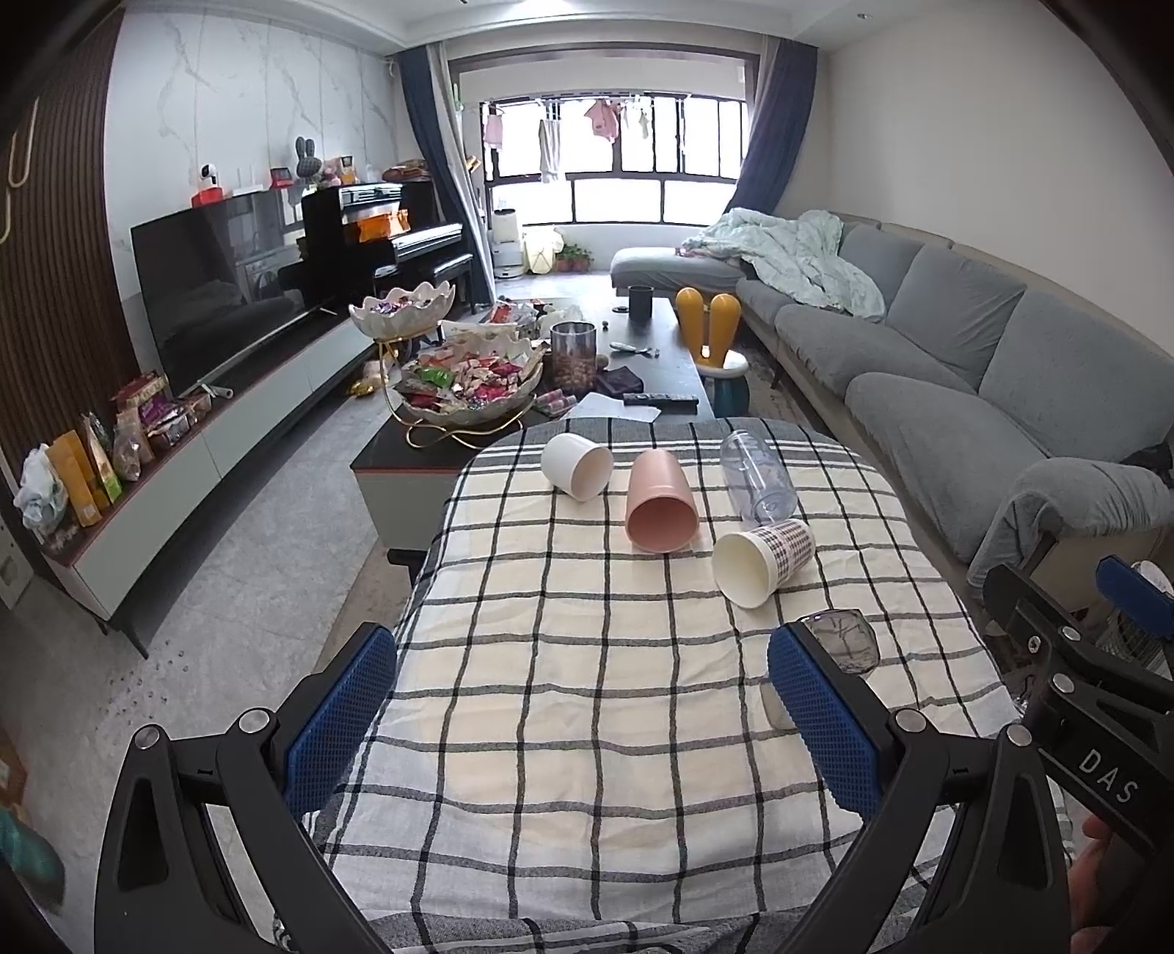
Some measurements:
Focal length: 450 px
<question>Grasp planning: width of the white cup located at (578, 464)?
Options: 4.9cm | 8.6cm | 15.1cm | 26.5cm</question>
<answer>8.6cm</answer>
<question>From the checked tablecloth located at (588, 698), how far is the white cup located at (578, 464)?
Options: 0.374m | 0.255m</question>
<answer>0.255m</answer>
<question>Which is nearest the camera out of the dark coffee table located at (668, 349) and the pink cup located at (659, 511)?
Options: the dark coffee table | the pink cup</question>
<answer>the pink cup</answer>
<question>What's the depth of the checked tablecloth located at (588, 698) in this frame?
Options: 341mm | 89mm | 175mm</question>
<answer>341mm</answer>
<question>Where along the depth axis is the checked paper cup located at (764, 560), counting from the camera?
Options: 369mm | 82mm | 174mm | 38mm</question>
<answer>369mm</answer>
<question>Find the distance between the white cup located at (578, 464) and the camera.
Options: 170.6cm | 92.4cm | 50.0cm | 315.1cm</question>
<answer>50.0cm</answer>
